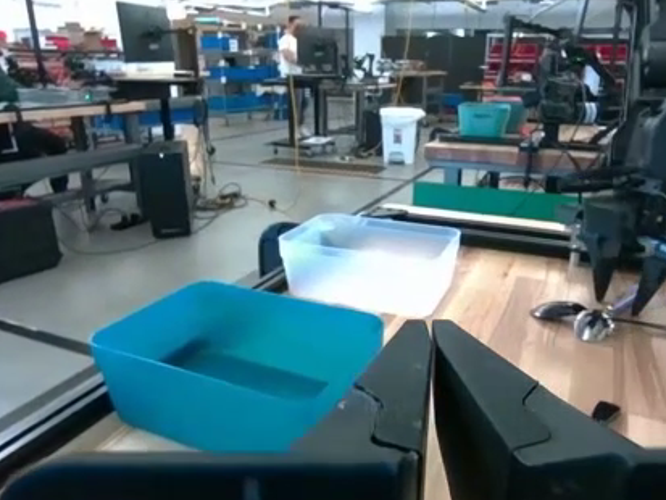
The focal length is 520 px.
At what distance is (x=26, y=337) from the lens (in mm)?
2311

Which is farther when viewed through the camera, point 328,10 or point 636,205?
point 328,10

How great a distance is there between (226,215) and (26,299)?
1.583 m

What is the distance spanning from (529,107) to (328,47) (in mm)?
3360

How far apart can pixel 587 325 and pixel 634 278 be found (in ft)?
0.608

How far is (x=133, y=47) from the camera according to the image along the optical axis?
12.724 feet

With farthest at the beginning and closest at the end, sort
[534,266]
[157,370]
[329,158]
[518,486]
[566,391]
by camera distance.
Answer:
[329,158]
[534,266]
[566,391]
[157,370]
[518,486]

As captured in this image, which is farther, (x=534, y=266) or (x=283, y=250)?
(x=534, y=266)

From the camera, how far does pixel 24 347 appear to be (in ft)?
7.287

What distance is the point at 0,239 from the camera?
2866 millimetres

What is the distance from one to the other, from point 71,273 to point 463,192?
230.8cm

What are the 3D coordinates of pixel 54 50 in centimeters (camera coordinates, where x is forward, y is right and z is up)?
(382.1, -192.5, 138.5)

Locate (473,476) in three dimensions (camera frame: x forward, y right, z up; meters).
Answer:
(0.072, 0.020, -0.032)

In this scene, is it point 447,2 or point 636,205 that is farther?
point 447,2

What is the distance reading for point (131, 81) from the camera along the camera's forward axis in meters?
3.864

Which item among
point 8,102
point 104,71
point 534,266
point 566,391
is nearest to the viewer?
point 566,391

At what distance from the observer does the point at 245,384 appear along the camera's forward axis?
1.448ft

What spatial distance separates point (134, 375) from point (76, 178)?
4.186 metres

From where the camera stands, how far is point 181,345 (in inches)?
18.31

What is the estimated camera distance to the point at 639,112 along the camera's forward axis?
0.475 metres

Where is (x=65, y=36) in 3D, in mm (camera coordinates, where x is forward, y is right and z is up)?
(4091, -1981, 1594)

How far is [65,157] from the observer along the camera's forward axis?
3.434 meters

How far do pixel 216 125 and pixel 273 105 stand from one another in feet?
2.927
